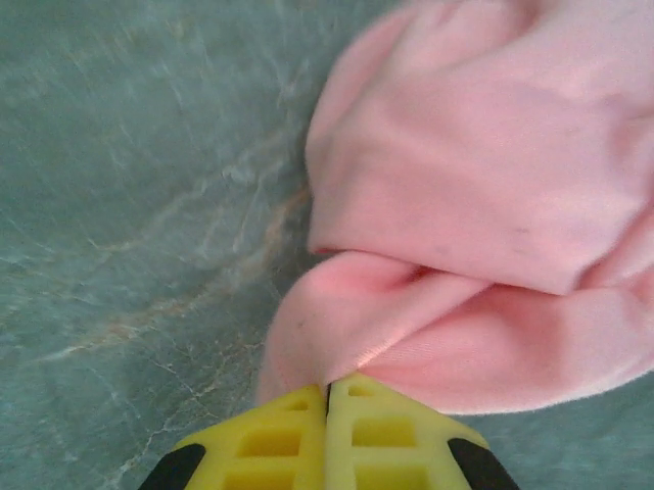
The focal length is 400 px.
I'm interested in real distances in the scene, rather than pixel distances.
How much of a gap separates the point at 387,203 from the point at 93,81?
0.128 meters

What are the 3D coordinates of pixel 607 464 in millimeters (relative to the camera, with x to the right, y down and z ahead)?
(154, 118, 215)

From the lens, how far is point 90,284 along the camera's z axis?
0.498ft

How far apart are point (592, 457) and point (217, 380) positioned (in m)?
0.202

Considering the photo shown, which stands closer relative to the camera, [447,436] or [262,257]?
[447,436]

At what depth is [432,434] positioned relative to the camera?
0.211ft

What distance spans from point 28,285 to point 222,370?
78 millimetres

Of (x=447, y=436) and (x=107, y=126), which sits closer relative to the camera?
(x=447, y=436)

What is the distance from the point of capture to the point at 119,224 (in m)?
0.157

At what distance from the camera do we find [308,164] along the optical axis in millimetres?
179

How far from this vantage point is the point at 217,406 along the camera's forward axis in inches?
6.30

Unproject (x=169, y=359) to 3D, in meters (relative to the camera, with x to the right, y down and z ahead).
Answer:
(-0.060, 0.045, 0.157)

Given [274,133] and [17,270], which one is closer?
[17,270]

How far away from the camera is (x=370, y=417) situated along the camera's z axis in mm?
69

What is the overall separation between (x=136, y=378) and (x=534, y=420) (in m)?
0.191

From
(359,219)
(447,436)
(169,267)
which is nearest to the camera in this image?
(447,436)

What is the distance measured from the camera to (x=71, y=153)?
0.155 m

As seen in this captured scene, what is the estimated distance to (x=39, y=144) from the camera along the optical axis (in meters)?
0.152

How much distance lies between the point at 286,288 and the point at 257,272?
0.015 meters

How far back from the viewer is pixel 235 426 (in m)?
0.070

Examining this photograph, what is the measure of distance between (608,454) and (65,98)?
31.3 centimetres

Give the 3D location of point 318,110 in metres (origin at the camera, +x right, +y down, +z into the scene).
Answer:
(-0.002, -0.062, 0.183)

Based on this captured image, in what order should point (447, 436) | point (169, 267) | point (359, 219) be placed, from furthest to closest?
point (169, 267), point (359, 219), point (447, 436)
